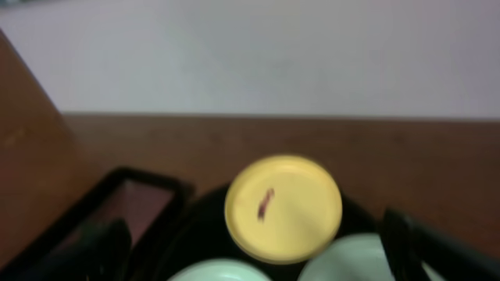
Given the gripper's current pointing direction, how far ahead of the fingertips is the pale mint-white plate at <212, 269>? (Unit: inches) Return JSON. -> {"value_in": 6.9}
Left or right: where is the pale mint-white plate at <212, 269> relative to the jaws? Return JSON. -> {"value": "left"}
